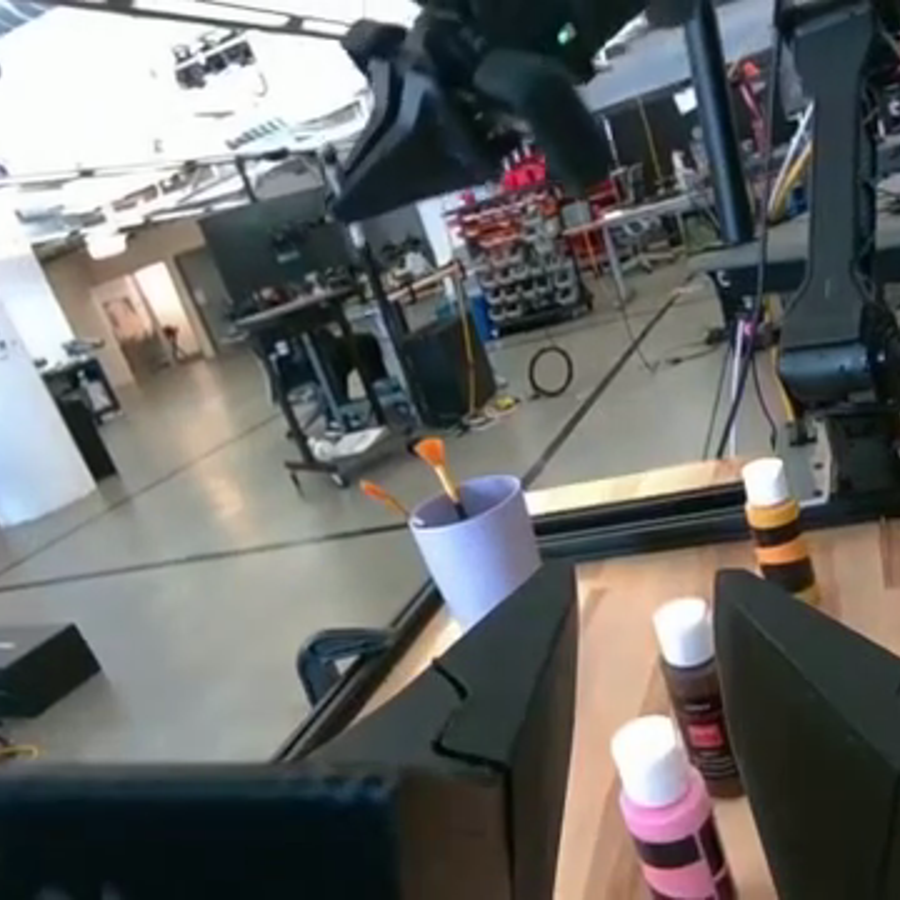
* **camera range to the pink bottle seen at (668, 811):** 30 cm.
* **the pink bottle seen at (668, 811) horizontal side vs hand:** Right.
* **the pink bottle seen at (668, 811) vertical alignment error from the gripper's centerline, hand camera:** Down 17 cm.
